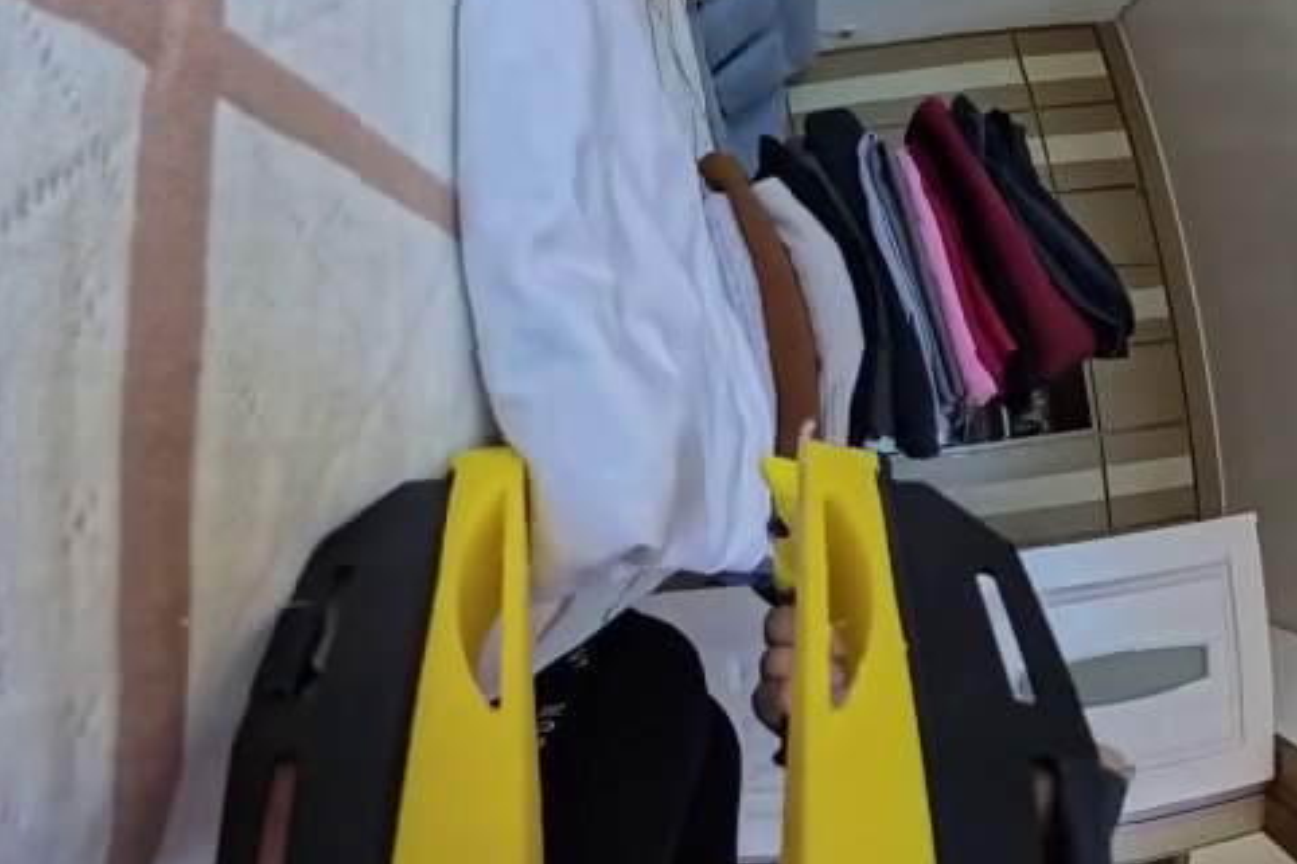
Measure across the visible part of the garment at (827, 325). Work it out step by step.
Actual span ≈ 24.2 cm
Opposite edges: (790, 189), (852, 417)
Span in pixels = √((852 - 790)² + (417 - 189)²) = 236 px
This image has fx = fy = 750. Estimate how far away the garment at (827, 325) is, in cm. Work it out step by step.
Depth = focal length × actual span / span in pixels = 750 × 24.2 / 236 = 76.9 cm
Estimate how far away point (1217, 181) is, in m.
2.787
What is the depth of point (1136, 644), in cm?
190.2
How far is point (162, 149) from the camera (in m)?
0.077
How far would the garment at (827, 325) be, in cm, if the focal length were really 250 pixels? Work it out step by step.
Depth = focal length × actual span / span in pixels = 250 × 24.2 / 236 = 25.6 cm
